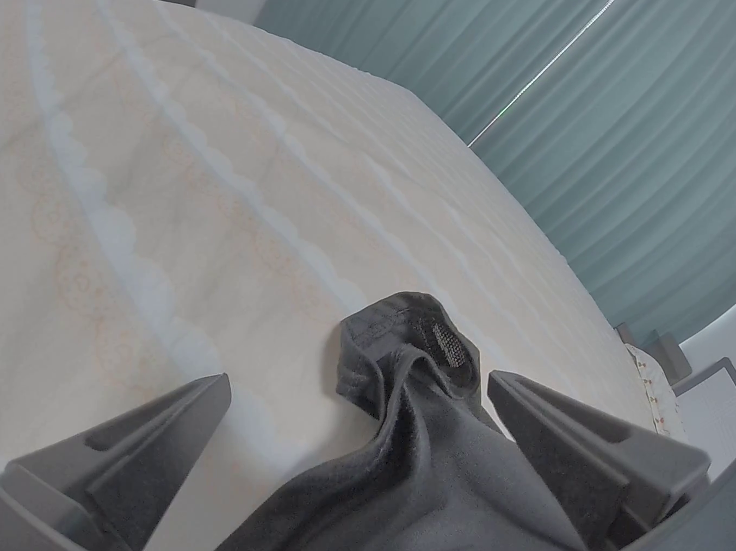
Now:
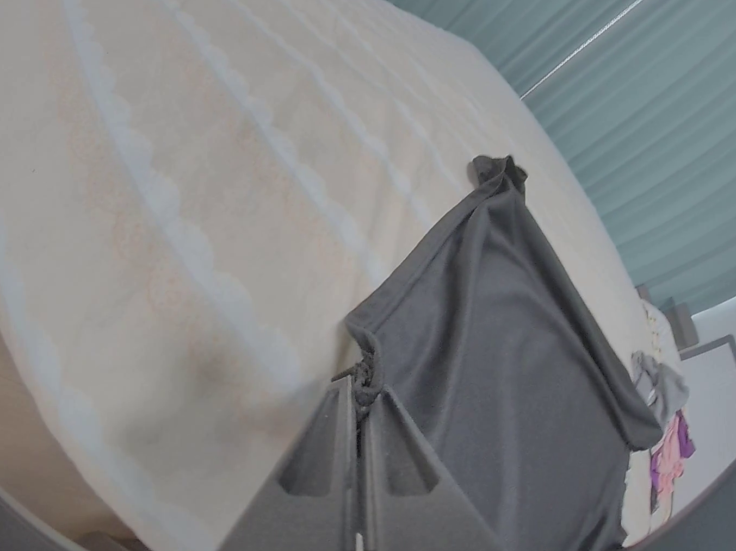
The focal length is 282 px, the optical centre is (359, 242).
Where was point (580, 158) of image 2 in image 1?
[540, 200]
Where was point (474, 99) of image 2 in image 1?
[393, 156]
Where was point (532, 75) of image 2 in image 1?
[481, 117]
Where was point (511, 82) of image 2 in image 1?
[456, 128]
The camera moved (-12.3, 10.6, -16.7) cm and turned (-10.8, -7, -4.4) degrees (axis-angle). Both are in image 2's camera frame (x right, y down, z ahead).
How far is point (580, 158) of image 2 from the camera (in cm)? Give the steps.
Match in image 1: (540, 200)
Lens distortion: too large to triangulate
Depth by eye ≈ 121.3 cm
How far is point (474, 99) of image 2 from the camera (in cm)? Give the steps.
Match in image 1: (393, 156)
Lens distortion: too large to triangulate
Depth by eye ≈ 47.2 cm
